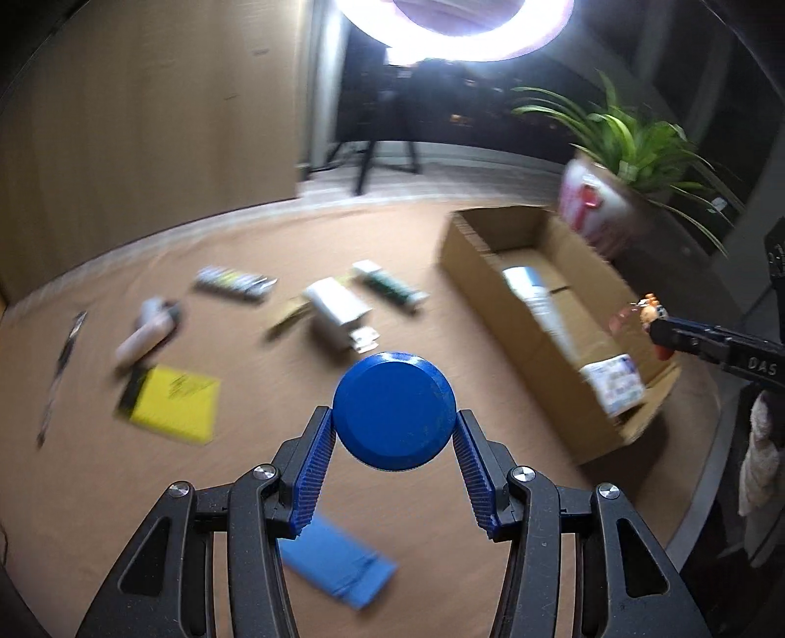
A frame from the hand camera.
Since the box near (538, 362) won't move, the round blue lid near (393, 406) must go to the right in the image to meet it.
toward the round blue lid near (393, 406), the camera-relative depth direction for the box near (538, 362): closer
